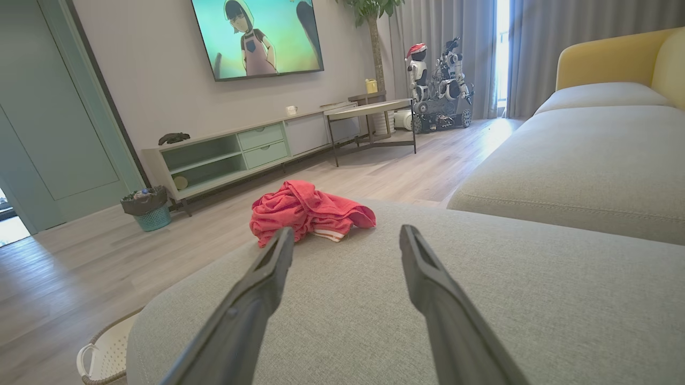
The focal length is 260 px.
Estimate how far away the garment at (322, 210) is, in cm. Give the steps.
Real size ~ 18.2 cm
Endpoints: (252, 215), (366, 207)
Size in pixels = sqrt((366 - 252)**2 + (215 - 207)**2) = 114 px
Depth = focal length * real size / size in pixels = 260 * 18.2 / 114 = 41.5 cm
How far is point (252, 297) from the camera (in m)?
0.076
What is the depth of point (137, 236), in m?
1.687
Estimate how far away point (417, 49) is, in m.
3.333
